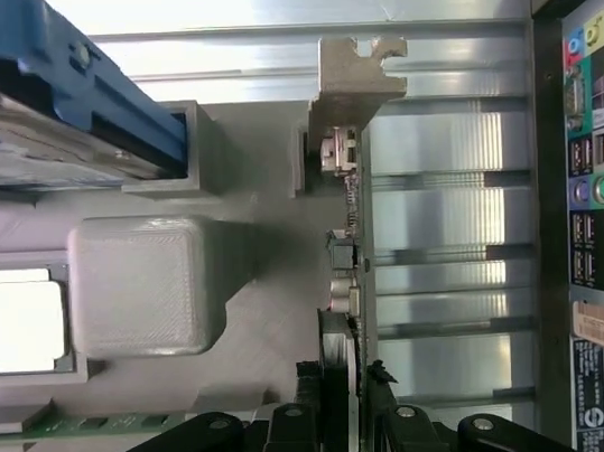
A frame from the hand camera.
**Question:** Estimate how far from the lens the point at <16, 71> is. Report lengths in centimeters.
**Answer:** 8

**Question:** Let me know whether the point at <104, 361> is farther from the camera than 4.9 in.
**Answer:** yes

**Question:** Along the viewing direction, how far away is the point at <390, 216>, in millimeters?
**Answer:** 234

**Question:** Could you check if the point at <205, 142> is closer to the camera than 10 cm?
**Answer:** no

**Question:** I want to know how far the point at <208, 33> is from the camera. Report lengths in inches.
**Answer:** 9

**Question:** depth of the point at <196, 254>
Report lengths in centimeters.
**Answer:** 9

